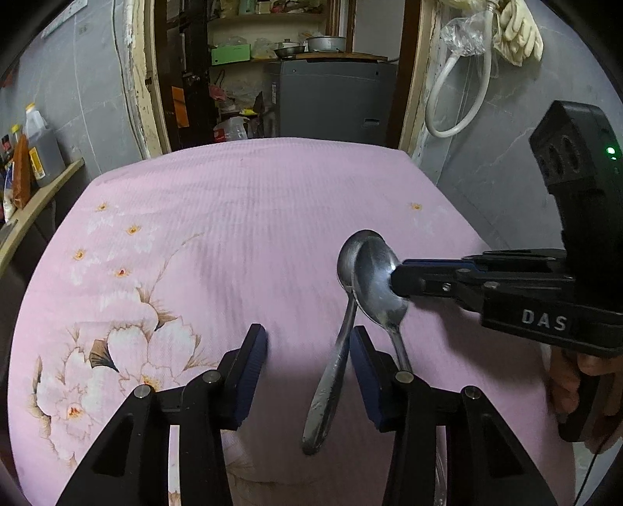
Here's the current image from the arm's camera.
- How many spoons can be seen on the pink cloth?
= Two spoons
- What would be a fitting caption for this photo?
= Black grippers reach toward two metal spoons on a pink floral tablecloth.
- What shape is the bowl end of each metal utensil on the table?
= Oval
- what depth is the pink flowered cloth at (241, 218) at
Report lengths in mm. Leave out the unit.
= 184
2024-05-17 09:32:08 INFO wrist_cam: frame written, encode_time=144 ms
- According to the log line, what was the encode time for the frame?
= The encode time was 144 ms.
